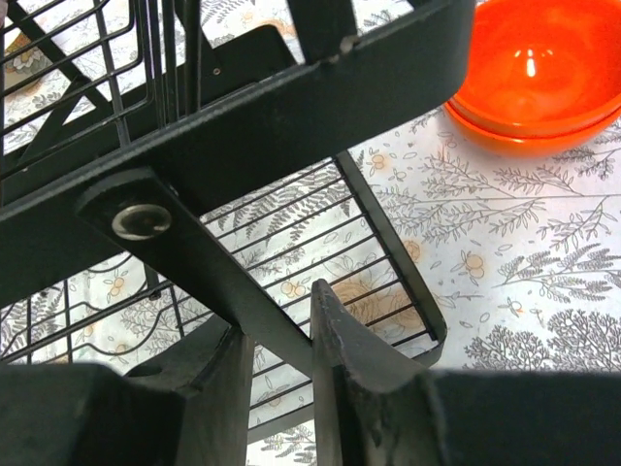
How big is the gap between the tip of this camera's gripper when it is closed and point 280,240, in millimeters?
179

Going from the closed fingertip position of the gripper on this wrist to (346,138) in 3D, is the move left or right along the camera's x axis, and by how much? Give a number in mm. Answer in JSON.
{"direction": "right", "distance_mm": 17}

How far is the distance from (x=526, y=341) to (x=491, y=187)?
0.108 metres

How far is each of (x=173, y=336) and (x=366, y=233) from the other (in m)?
0.165

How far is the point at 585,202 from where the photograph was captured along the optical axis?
0.285 meters

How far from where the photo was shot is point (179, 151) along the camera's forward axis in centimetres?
6.3

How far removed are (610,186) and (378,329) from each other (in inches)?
7.02

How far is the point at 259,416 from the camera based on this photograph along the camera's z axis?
0.890 feet

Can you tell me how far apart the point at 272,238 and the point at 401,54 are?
27.0cm

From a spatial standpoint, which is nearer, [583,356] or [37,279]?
[37,279]

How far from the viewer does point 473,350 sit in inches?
10.26

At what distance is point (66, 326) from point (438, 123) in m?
0.347

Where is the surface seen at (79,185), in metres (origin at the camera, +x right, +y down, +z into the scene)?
(-0.035, -0.007, 0.060)

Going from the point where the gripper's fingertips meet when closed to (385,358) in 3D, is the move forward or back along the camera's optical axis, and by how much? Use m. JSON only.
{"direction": "back", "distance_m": 0.068}

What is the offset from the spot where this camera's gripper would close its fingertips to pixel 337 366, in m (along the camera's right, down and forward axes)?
(0.016, 0.004, -0.073)

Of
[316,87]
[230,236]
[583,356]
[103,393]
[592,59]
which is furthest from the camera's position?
[230,236]

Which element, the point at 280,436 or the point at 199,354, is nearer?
the point at 199,354

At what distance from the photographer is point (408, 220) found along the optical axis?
1.013ft

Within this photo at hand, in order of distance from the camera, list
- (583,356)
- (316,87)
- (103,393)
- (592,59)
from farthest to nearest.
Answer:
(592,59)
(583,356)
(316,87)
(103,393)

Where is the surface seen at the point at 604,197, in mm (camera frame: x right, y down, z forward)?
(191, -23, 284)

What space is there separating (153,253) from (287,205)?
26.7 cm

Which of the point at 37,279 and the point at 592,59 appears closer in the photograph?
the point at 37,279

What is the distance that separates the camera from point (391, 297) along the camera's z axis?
287 millimetres

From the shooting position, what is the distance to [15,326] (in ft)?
1.149

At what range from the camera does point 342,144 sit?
73 millimetres

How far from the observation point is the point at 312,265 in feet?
1.014

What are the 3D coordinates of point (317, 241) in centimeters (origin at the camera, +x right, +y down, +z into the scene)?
(0.5, 0.6, 31.8)
